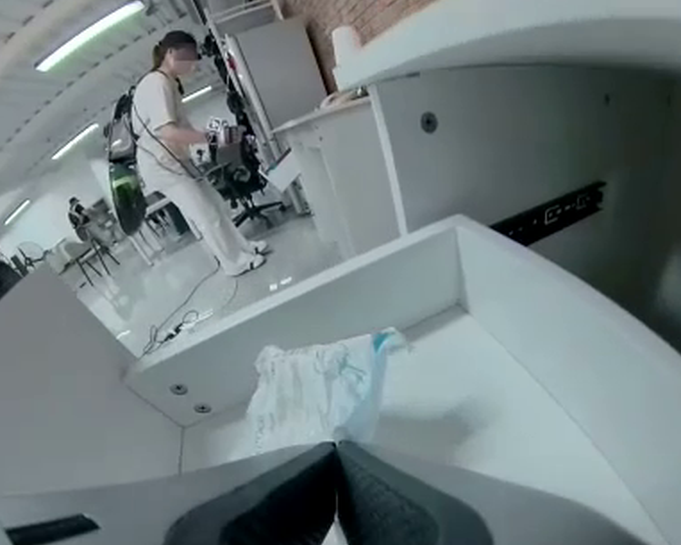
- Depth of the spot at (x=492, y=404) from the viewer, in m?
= 0.156
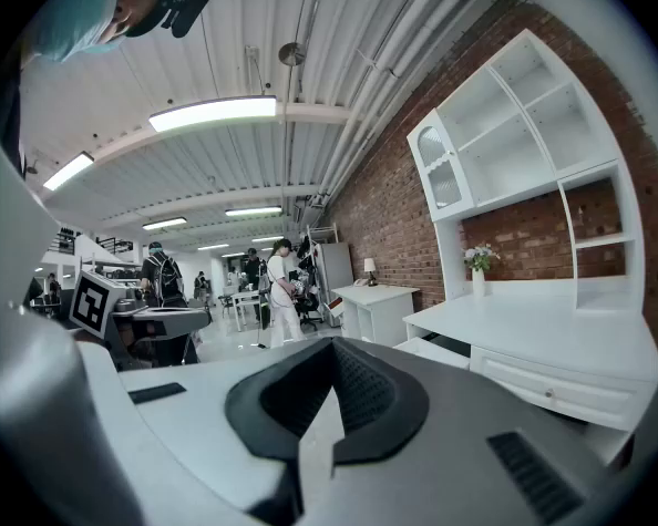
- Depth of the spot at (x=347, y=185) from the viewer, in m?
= 2.774
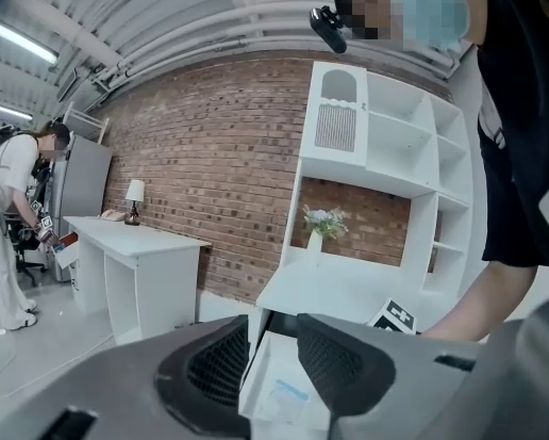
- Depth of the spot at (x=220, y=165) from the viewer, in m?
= 1.128
